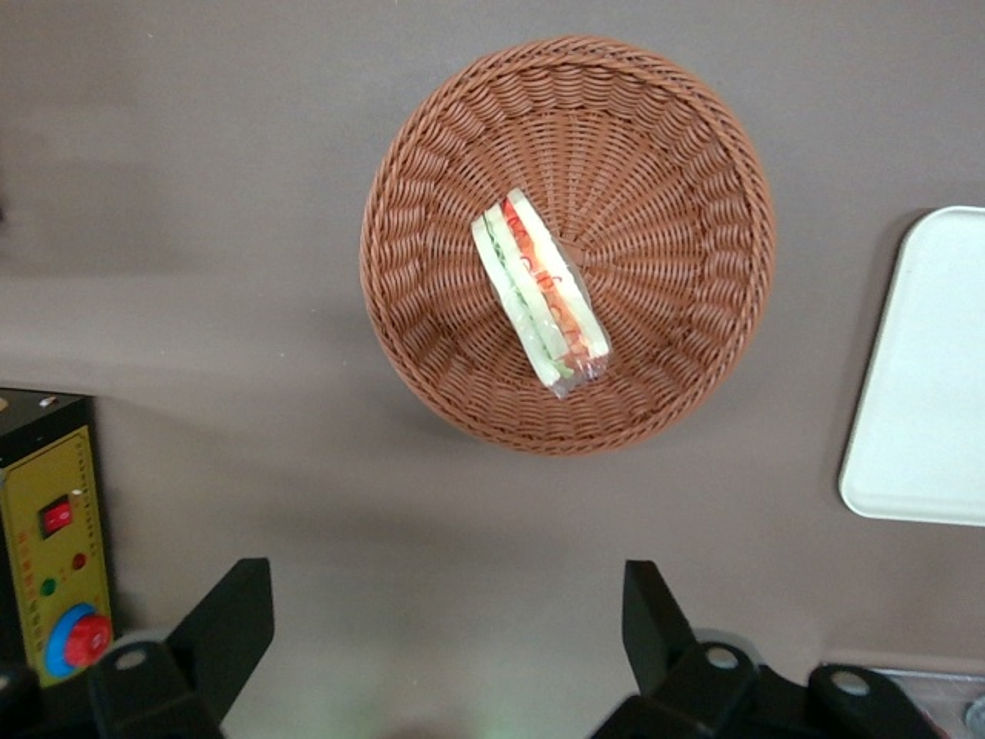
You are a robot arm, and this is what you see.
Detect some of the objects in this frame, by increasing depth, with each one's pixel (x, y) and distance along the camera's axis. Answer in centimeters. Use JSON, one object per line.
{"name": "wrapped sandwich", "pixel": [542, 294], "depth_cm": 39.0}
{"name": "brown wicker basket", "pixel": [648, 180], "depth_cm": 44.2}
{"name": "yellow control box", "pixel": [56, 619], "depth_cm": 49.9}
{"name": "white plastic tray", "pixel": [916, 450], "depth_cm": 51.4}

